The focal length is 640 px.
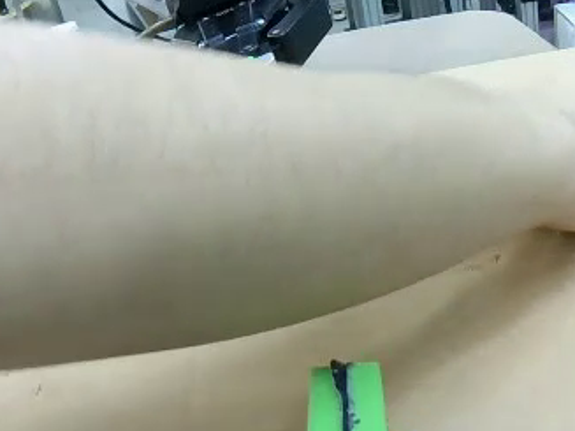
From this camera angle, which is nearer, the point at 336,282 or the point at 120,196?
the point at 120,196

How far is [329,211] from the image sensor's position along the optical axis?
0.481 feet

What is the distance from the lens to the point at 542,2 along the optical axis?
2.073 m

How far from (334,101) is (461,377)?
0.079 m

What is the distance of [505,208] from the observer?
0.568 ft

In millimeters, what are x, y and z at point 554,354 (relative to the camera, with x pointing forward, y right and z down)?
(159, 72, 37)

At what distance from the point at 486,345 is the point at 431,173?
5.1cm

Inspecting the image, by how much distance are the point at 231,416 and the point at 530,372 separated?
81mm

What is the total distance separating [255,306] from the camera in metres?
0.150

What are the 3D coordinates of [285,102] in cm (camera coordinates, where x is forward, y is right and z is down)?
(14.7, 0.0, -2.6)

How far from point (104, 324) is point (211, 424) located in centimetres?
4.7

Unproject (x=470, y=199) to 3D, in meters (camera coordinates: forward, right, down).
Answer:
(0.165, 0.049, -0.004)

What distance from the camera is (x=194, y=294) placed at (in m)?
0.141

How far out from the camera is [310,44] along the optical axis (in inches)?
14.76

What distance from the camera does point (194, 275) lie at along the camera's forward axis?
0.453 feet

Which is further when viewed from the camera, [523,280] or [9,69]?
[523,280]

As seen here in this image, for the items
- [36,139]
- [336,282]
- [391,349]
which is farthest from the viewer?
[391,349]

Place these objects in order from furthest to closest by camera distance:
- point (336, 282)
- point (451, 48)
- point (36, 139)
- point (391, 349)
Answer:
point (451, 48) → point (391, 349) → point (336, 282) → point (36, 139)

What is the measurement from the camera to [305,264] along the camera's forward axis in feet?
0.487

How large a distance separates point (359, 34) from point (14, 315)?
68.7 centimetres

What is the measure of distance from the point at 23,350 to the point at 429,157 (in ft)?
0.357

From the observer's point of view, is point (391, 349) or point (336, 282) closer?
point (336, 282)

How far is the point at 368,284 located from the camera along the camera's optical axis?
161 millimetres
